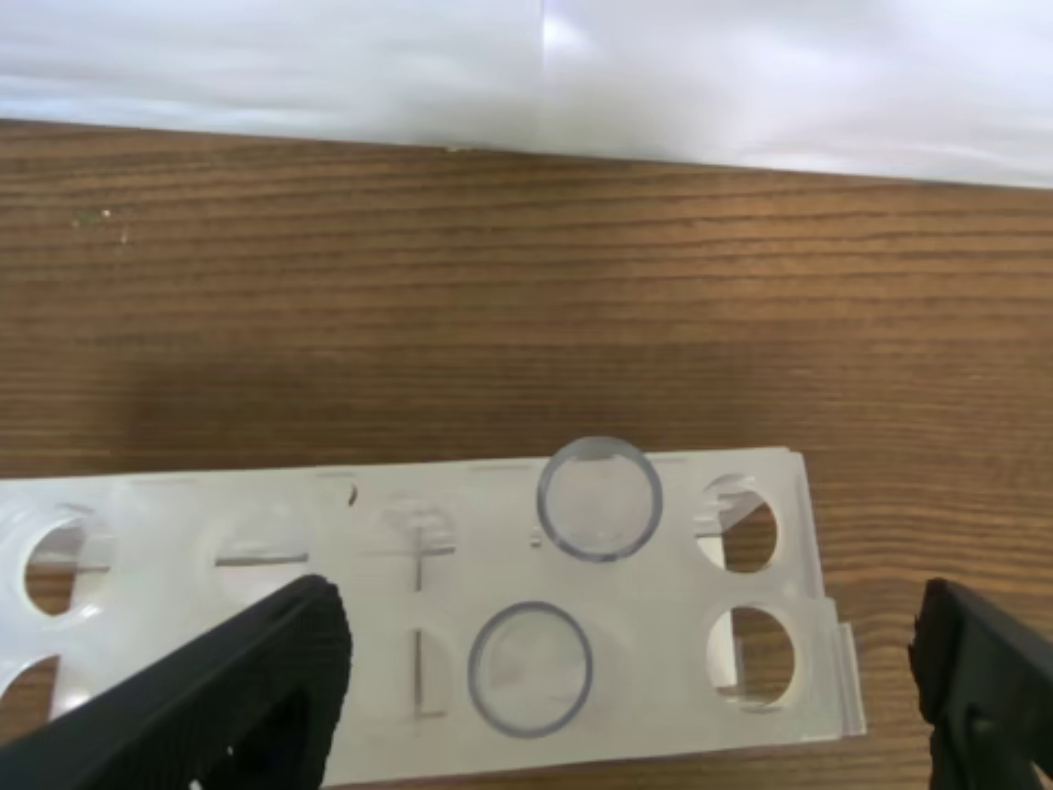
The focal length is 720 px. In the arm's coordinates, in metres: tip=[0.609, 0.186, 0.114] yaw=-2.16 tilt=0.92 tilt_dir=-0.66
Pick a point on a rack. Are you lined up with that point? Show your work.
Rack: pixel (172, 510)
Spot straight below the gripper: (610, 646)
Gap right in the image ≈ -0.081 m
Gap up in the image ≈ 0.020 m
Image right, in the arm's axes = (cos(yaw), sin(yaw)) = (cos(-2.16), sin(-2.16)) = (-0.556, -0.831)
Image up, in the arm's axes = (-sin(yaw), cos(yaw)) = (0.831, -0.556)
Move = gap right × image right + gap up × image up = -0.081 × (-0.556, -0.831) + 0.020 × (0.831, -0.556) = (0.062, 0.056) m
Goal = tip + move = (0.609, 0.186) + (0.062, 0.056) = (0.671, 0.242) m
Distance to move = √(0.062² + 0.056²) = 0.084 m
Lined up (within 0.02 m)? 0.084 ≥ 0.02, so no
